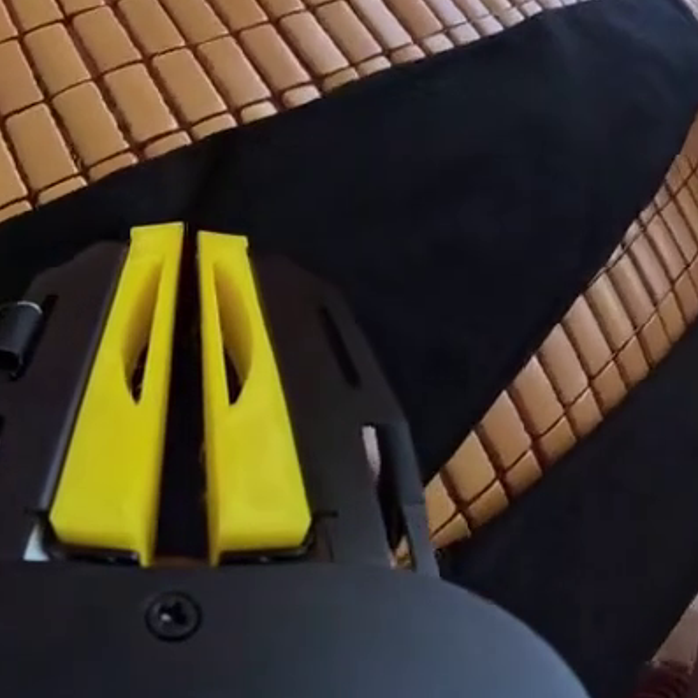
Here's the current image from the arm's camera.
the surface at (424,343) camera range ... 27.6 centimeters
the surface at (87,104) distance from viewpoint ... 21.7 centimeters
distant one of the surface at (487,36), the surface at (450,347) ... the surface at (487,36)
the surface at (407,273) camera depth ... 27.7 centimeters
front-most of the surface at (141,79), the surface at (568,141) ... the surface at (141,79)
